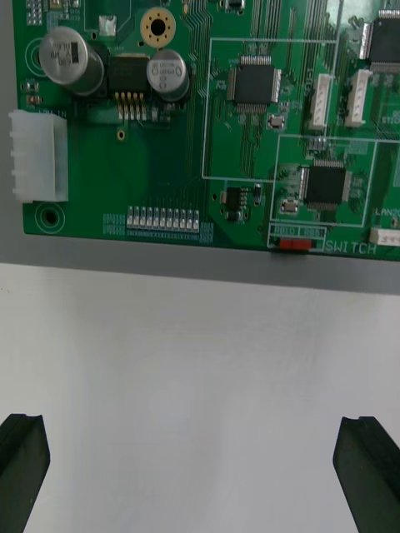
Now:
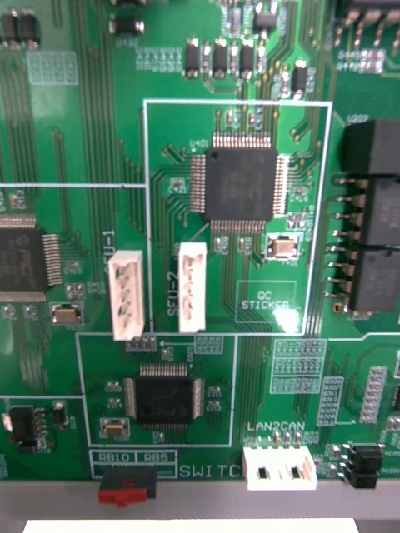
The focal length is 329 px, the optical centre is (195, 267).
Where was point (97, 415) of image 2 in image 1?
[280, 196]
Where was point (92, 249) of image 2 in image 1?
[299, 80]
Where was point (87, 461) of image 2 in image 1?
[266, 232]
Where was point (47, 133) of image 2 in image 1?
[288, 10]
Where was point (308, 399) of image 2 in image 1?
out of view
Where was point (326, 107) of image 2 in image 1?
out of view
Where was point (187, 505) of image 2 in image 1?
[326, 276]
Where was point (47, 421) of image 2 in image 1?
[247, 199]
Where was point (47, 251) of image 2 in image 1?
[274, 80]
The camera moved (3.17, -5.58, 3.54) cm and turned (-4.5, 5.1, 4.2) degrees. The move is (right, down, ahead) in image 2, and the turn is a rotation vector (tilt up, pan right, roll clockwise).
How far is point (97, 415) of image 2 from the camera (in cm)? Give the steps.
Match in image 1: (280, 196)
Lens distortion: small
Corrected for the turn = (280, 196) rotated by (4.5, -5.1, -4.2) degrees = (244, 165)
Disparity in y = 165 − 415 = -250 px
Pixels from centre = 165 − 267 = -102 px
Depth = (focal length × move down − pixels from centre × move ahead) ÷ disparity = (329 × (-5.58) − (-102) × 3.54) ÷ (-250) = (-1835.82 − (-361.08)) ÷ (-250) = -1474.74 ÷ (-250) = 5.9 cm
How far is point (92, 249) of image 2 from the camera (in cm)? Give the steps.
Match in image 1: (299, 80)
Lens distortion: small
Corrected for the turn = (299, 80) rotated by (4.5, -5.1, -4.2) degrees = (257, 43)
Disparity in y = 43 − 249 = -206 px
Pixels from centre = 43 − 267 = -224 px
Depth = (focal length × move down − pixels from centre × move ahead) ÷ disparity = (329 × (-5.58) − (-224) × 3.54) ÷ (-206) = (-1835.82 − (-792.96)) ÷ (-206) = -1042.86 ÷ (-206) = 5.1 cm
